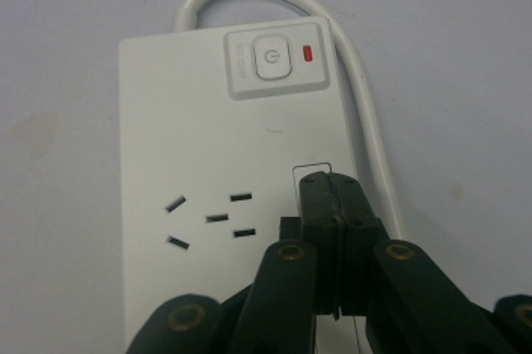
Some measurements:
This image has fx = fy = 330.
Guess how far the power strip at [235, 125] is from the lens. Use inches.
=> 4.8 inches
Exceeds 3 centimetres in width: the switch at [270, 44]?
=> No
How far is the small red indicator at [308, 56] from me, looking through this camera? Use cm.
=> 12.5 centimetres
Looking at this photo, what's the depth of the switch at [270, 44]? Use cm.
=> 12.6 centimetres
